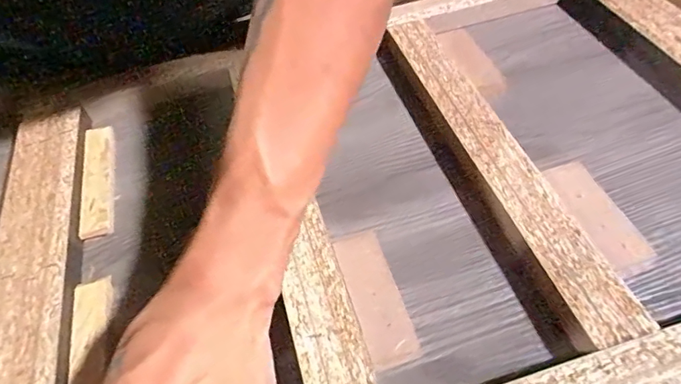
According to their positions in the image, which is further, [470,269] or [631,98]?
[631,98]

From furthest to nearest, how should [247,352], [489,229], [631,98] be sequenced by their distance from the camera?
[631,98]
[489,229]
[247,352]

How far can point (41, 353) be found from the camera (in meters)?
0.264

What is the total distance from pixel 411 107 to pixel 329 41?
0.564ft

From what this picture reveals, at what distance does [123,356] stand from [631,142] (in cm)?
40.1

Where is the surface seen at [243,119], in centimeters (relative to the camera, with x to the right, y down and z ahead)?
(-5.0, -3.7, 23.8)

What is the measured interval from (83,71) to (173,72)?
78 mm

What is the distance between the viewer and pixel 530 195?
0.300m

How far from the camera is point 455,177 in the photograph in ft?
1.121

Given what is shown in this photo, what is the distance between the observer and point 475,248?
30.3cm

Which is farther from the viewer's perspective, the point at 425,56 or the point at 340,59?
the point at 425,56

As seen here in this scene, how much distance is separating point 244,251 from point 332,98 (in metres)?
0.091

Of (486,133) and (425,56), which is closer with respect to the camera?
(486,133)

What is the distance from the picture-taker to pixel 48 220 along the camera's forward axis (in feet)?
1.058

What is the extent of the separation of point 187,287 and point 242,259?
0.096 feet

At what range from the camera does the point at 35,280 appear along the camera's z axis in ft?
0.961

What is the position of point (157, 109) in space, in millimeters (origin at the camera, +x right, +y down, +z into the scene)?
(-165, -74, 417)

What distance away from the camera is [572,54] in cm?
43.0

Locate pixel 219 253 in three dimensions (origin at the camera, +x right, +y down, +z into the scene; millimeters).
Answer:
(-59, 30, 228)

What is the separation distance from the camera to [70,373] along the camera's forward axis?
265mm

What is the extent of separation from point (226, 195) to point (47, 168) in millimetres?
207

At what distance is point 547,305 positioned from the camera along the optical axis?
0.876ft

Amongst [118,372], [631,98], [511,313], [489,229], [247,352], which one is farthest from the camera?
[631,98]
